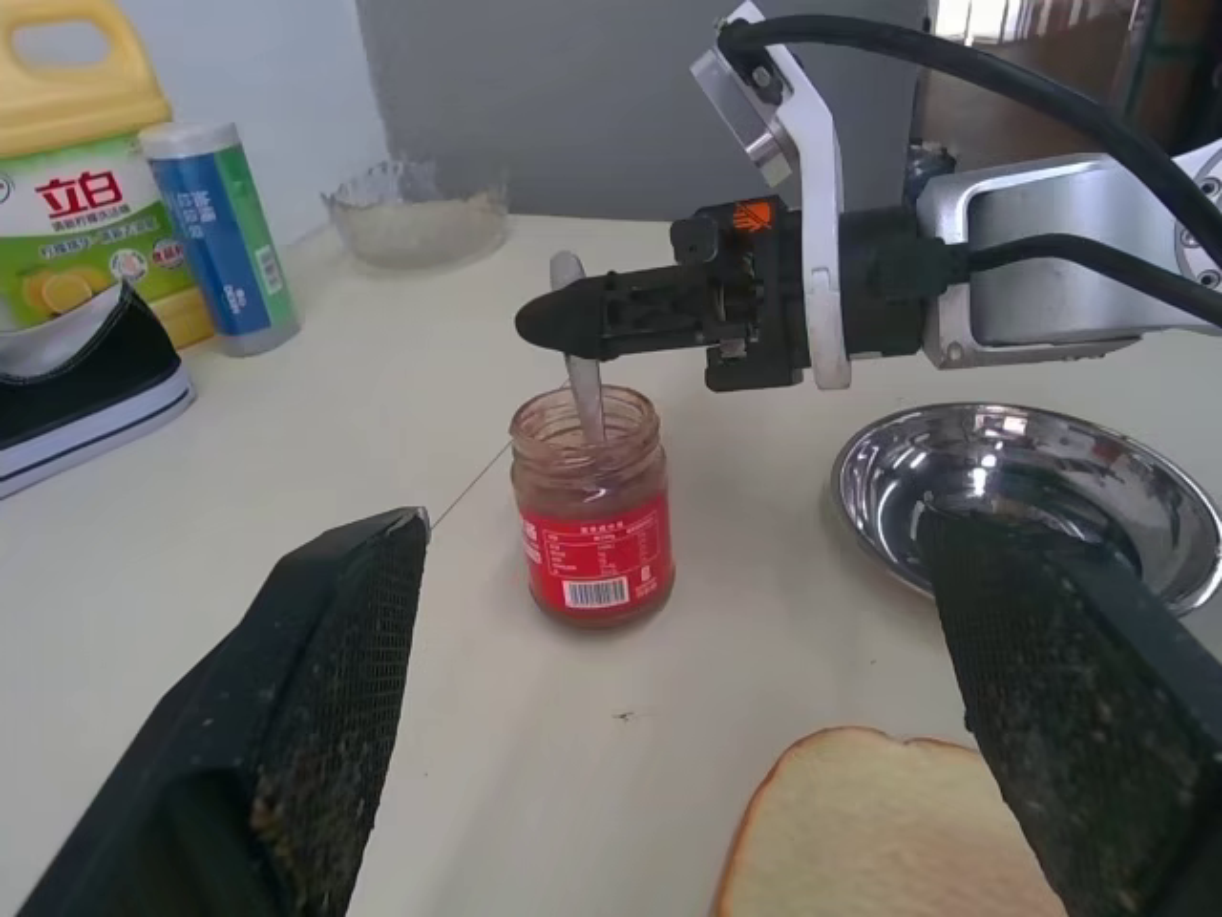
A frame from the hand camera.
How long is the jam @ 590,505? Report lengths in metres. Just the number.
0.077

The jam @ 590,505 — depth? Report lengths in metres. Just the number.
0.249

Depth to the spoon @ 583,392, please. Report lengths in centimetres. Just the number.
26.3

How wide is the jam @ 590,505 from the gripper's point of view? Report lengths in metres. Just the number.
0.051

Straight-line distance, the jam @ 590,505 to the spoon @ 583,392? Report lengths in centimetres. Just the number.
4.1

